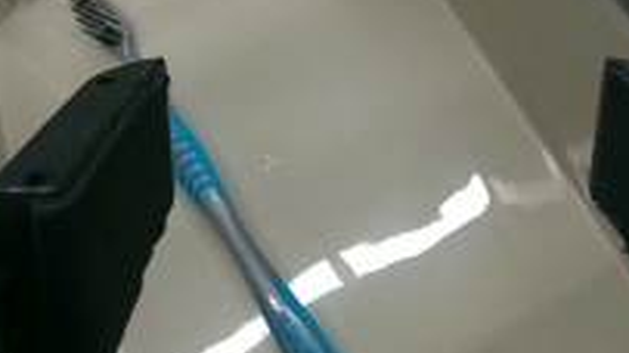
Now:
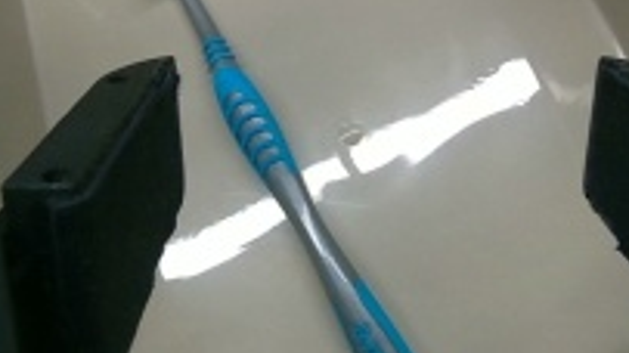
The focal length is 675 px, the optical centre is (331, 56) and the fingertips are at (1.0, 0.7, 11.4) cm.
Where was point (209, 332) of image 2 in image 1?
[157, 347]
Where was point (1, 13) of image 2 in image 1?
out of view
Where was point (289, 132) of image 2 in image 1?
[219, 164]
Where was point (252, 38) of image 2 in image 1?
[188, 92]
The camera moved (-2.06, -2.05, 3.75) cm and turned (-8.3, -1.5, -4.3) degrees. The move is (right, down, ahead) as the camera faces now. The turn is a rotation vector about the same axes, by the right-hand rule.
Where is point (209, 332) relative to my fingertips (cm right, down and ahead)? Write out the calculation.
In image 1: (157, 347)
Lens distortion: small
With the camera's turn undone = (157, 347) rotated by (8.3, 1.5, 4.3) degrees = (167, 224)
Parallax in y = 224 − 332 = -108 px
Pixels from centre = 224 − 56 = 168 px
Depth = (focal length × move down − pixels from centre × move ahead) / parallax = (675 × (-2.05) − 168 × 3.75) / (-108) = (-1383.75 − 630) / (-108) = -2013.75 / (-108) = 18.6 cm
Right of the camera = (x − centre x) × depth / focal length = (209 − 331) × 18.6 / 675 = -3.4 cm
Down from the camera = (y − centre y) × depth / focal length = (332 − 56) × 18.6 / 675 = 7.6 cm
From the fingertips = (right, down, depth) − fingertips = (-3.4, 7.6, 18.6) − (1.0, 0.7, 11.4) = (-4.4, 6.9, 7.2) cm
Would closing now pinch that exact spot? no
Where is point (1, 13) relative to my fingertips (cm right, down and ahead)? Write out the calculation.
In image 1: out of view, so can't triangulate
Depth by eye ≈ 21.0 cm
Right of the camera = (x − centre x) × depth / focal length = (1 − 331) × 21.0 / 675 = -10.3 cm
Down from the camera = (y − centre y) × depth / focal length = (13 − 56) × 21.0 / 675 = -1.3 cm
From the fingertips = (right, down, depth) − fingertips = (-10.3, -1.3, 21.0) − (1.0, 0.7, 11.4) = (-11.3, -2.0, 9.6) cm
Would closing now pinch that exact spot? no
